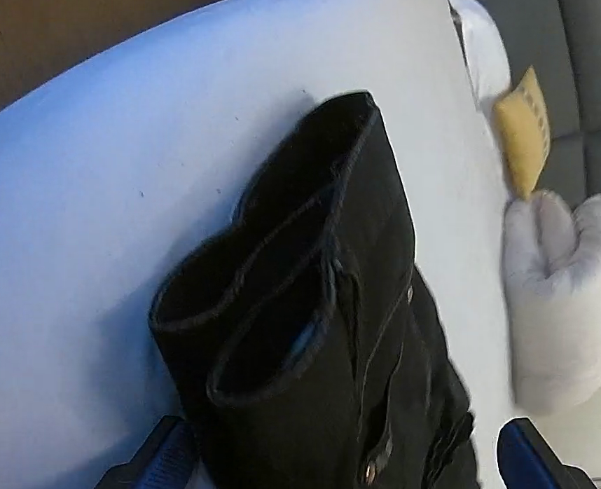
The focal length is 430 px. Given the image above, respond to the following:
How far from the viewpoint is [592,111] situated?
154.4 centimetres

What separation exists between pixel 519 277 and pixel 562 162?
0.870 meters

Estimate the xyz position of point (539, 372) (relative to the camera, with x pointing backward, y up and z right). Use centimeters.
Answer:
(-127.0, -41.7, 81.3)

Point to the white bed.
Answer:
(78, 191)

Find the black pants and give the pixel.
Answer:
[337,366]

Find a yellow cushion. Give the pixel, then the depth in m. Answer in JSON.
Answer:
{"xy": [523, 142], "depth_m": 1.382}

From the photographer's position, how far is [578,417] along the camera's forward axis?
2254 millimetres

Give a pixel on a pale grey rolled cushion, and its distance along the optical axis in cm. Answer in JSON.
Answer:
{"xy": [565, 303], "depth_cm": 115.6}

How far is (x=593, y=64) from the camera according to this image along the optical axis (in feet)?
4.642

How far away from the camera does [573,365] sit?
1.211 meters

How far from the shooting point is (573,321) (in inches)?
45.77

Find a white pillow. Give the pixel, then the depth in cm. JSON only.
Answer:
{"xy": [481, 44], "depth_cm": 127.3}

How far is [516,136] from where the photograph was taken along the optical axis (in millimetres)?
1386

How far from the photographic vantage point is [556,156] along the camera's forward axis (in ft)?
5.737

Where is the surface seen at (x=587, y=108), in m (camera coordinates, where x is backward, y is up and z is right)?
(-1.548, 0.656, 1.223)

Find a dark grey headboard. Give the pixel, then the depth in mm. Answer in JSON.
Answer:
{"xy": [583, 65], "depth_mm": 1436}

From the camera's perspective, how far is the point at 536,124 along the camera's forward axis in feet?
4.579
